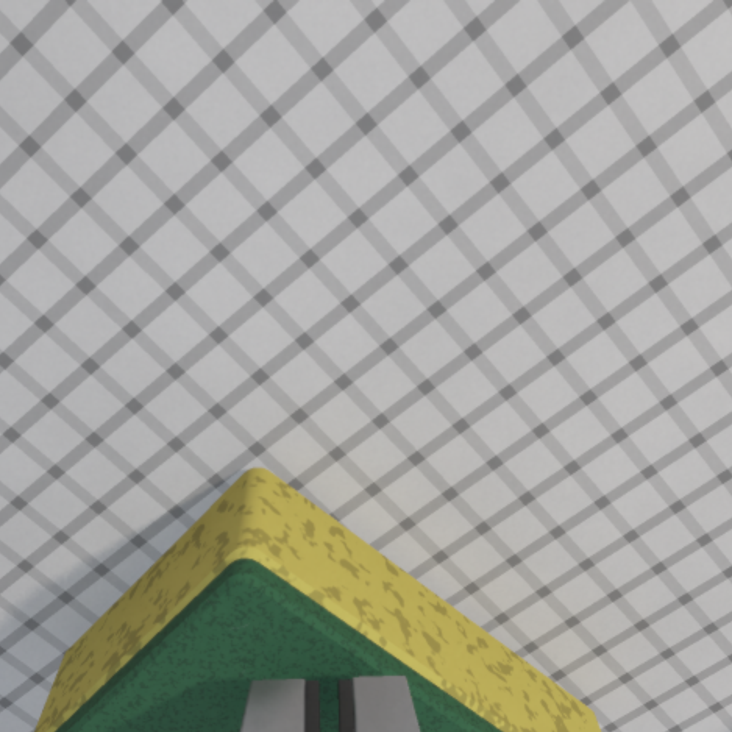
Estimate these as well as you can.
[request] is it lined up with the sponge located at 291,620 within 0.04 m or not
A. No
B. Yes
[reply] B
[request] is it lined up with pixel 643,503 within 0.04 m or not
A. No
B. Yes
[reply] A
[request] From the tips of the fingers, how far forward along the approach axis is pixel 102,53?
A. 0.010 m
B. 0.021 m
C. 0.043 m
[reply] C
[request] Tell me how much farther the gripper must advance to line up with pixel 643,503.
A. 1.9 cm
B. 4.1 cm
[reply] B
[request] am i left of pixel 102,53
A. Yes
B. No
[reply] B
